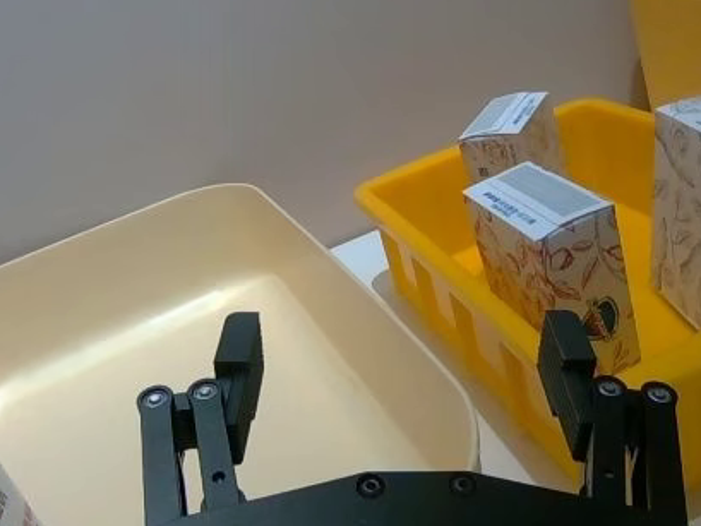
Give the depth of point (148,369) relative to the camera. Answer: 43.2 cm
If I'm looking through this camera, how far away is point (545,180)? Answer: 27.9 cm
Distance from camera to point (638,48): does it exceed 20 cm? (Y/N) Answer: Y
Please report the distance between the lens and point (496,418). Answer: 31.3 cm
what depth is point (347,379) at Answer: 36.3 cm
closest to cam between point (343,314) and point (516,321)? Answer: point (516,321)
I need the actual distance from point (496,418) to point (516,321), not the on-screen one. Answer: 7.3 cm
